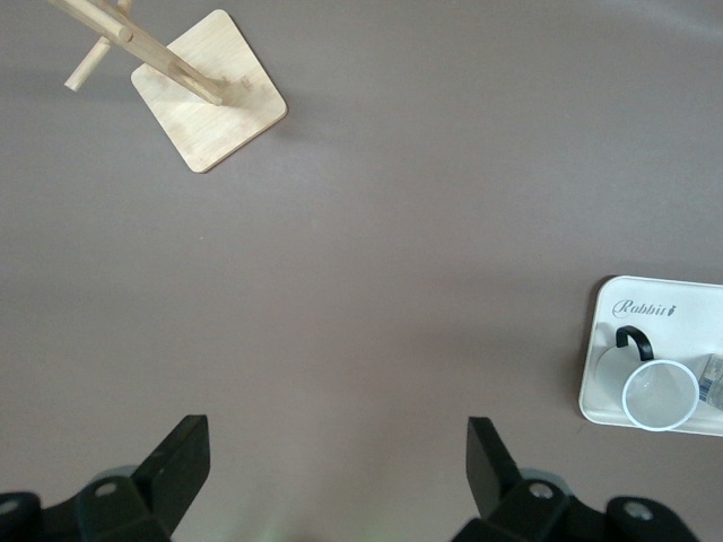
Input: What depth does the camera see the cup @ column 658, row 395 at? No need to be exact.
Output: Maybe 606 mm.
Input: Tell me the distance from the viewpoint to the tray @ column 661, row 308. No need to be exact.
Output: Estimated at 618 mm.
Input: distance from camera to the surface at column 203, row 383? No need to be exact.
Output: The depth is 660 mm.
